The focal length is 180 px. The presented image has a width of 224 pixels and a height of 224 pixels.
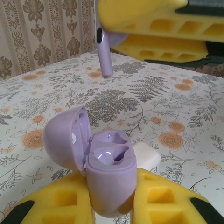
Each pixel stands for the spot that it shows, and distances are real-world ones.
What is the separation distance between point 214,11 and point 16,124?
1.104ft

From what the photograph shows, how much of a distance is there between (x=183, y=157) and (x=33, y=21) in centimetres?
54.8

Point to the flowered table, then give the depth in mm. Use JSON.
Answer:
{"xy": [200, 121], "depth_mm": 345}

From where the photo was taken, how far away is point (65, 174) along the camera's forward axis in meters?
0.24

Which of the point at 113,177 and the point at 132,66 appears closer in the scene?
the point at 113,177

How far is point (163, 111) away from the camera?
1.211 ft

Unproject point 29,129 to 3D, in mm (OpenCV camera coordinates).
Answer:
(-144, 30, 314)

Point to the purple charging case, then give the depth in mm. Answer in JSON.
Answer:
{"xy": [109, 179], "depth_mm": 63}

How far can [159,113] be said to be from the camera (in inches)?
14.39

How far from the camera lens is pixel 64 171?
243 millimetres

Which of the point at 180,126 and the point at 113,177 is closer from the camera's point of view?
the point at 113,177

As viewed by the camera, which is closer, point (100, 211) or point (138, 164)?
point (100, 211)

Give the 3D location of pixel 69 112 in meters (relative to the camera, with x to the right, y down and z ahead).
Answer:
(-0.019, 0.000, 0.081)

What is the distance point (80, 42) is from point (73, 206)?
28.72 inches

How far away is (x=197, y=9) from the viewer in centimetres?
6.5

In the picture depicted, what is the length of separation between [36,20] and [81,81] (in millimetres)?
250

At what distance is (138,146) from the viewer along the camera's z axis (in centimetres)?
25.6

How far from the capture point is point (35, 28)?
1.791 feet

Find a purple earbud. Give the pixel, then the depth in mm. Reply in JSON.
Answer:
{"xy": [106, 51], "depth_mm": 90}

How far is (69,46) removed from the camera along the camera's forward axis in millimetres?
676
